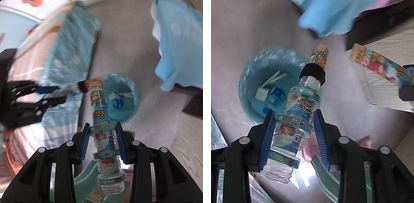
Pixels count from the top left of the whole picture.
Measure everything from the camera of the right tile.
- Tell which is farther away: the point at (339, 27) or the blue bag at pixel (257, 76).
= blue bag at pixel (257, 76)
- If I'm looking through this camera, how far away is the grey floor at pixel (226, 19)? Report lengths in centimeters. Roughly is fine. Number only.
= 48
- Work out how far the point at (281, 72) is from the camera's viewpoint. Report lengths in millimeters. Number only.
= 487
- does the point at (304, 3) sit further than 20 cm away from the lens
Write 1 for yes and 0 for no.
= 1
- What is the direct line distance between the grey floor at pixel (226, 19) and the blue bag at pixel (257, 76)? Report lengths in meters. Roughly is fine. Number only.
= 0.38
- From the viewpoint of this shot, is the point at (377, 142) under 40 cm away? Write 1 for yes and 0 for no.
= 0
